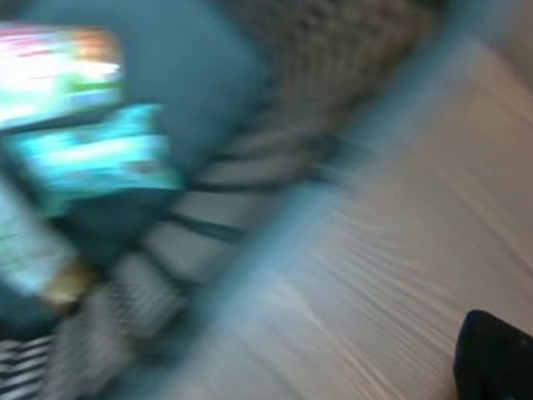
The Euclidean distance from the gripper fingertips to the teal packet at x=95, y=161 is 32.4 cm.
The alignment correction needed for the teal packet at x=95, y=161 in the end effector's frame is 9.5 cm to the left and 9.6 cm down.
